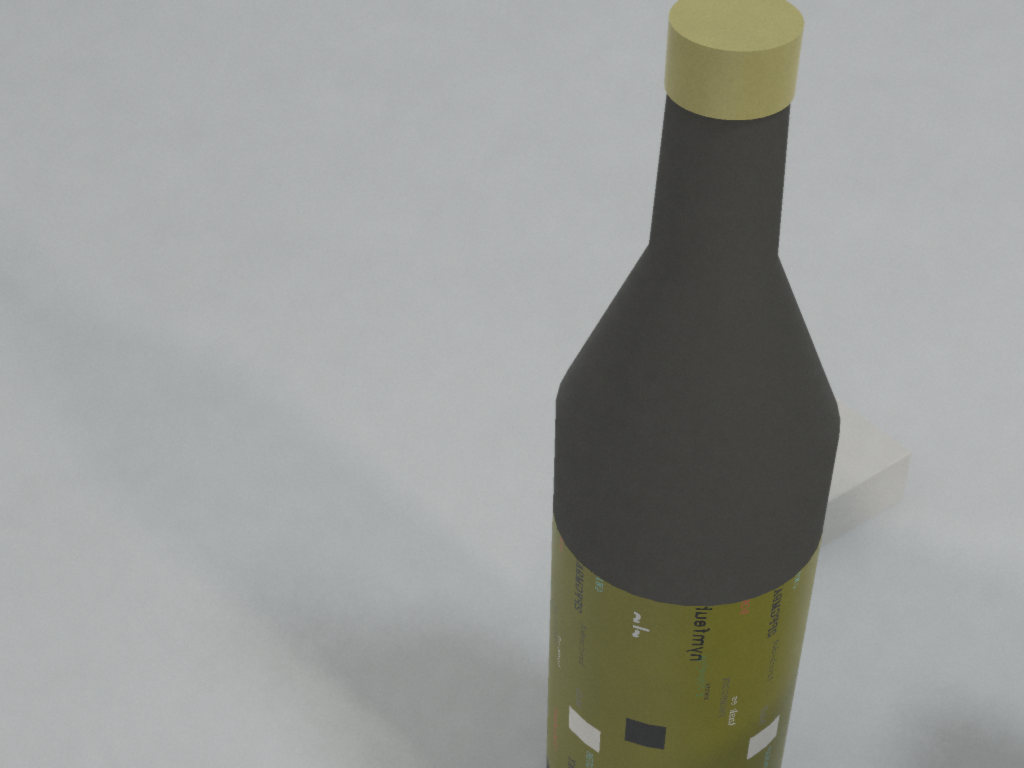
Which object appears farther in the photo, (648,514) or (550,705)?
(550,705)

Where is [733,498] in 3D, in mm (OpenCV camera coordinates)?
(55, 29, 406)

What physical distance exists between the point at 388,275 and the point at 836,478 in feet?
0.84

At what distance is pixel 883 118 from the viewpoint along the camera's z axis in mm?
909

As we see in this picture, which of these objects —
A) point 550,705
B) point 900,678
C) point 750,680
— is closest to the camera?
point 750,680

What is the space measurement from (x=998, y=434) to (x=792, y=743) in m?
0.20

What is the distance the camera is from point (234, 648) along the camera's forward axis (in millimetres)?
613

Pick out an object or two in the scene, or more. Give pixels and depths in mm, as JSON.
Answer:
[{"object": "bottle", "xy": [694, 438], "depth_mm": 401}]

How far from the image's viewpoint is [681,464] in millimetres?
404

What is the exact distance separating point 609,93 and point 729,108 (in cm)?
58.0

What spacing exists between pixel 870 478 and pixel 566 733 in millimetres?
210

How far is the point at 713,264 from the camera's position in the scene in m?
0.39

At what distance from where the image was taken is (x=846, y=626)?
2.041 feet

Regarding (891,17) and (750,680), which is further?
(891,17)

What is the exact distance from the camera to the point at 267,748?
1.896 ft

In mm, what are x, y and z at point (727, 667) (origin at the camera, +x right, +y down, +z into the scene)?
(59, 78, 447)

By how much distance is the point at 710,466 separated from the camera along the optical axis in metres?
0.40

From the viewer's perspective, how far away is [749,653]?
1.466 ft
